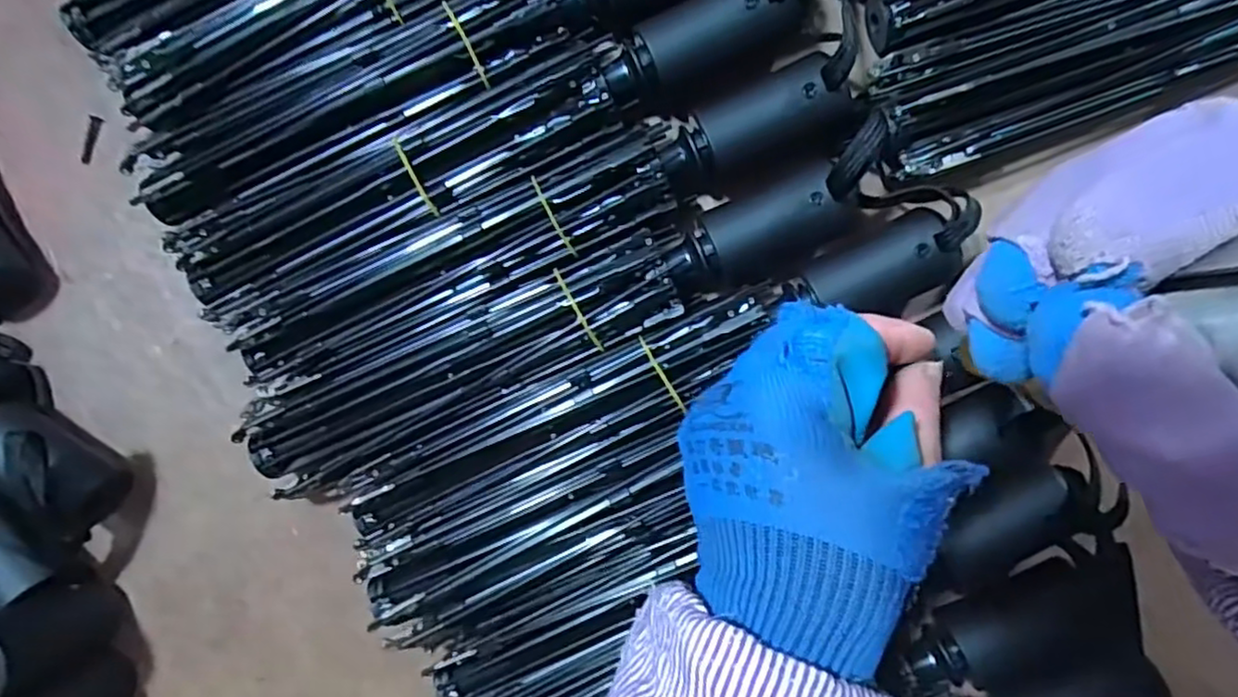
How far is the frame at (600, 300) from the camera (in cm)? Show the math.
Edge pixels: (238, 431), (878, 208)
True span ≈ 28.0 cm
Span in pixels = √((878 - 238)² + (431 - 208)²) = 678 px
Focal length ≈ 670 px
Depth = focal length × true span / span in pixels = 670 × 28.0 / 678 = 27.7 cm
